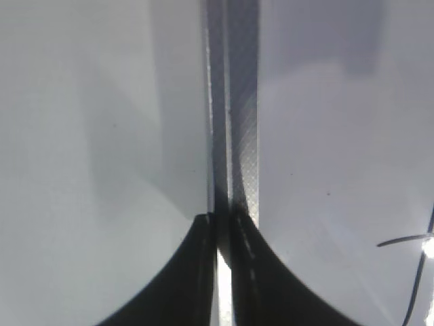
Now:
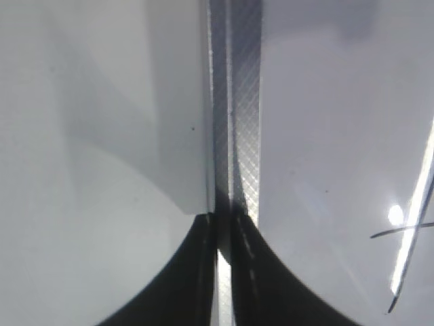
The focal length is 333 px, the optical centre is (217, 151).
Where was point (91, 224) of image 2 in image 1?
[132, 255]
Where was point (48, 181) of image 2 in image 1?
[95, 215]
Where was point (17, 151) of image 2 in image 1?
[70, 188]
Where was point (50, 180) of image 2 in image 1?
[97, 213]
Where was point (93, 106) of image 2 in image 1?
[138, 147]
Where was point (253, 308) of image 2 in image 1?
on the gripper
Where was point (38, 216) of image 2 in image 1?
[85, 248]
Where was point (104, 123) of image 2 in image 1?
[147, 161]
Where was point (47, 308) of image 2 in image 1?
out of view
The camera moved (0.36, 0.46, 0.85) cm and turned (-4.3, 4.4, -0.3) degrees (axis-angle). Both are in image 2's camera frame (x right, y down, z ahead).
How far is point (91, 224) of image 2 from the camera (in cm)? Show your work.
Same point in image 1: (132, 255)
Lens distortion: small
Without the rotation = (132, 255) rotated by (4.3, -4.4, 0.3) degrees = (106, 230)
Parallax in x = 106 - 91 = 15 px
Pixels from centre = 106 - 217 = -111 px
Depth = (focal length · move right - pixels from centre · move ahead) / parallax = (333 · 0.36 - (-111) · 0.85) / 15 = (119.88 - (-94.35)) / 15 = 214.23 / 15 = 14.3 cm
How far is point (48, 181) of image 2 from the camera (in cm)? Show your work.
Same point in image 1: (95, 215)
Lens distortion: small
Without the rotation = (95, 215) rotated by (4.3, -4.4, 0.3) degrees = (66, 190)
Parallax in x = 66 - 48 = 18 px
Pixels from centre = 66 - 217 = -151 px
Depth = (focal length · move right - pixels from centre · move ahead) / parallax = (333 · 0.36 - (-151) · 0.85) / 18 = (119.88 - (-128.35)) / 18 = 248.23 / 18 = 13.8 cm
